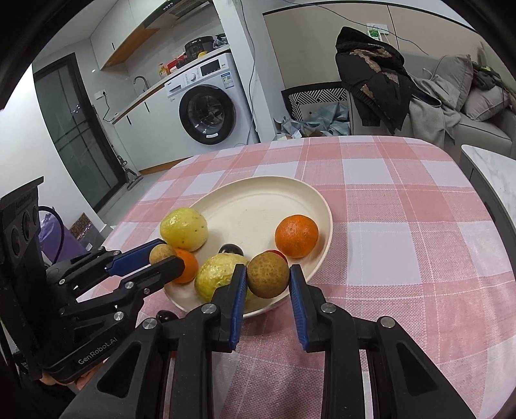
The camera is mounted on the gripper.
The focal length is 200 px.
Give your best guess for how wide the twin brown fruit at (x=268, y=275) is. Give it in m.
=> 0.025m.
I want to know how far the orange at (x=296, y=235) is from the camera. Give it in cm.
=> 17.8cm.
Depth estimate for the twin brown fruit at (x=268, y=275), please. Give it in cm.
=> 10.9cm.
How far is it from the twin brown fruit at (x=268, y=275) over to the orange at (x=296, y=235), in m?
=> 0.076m.
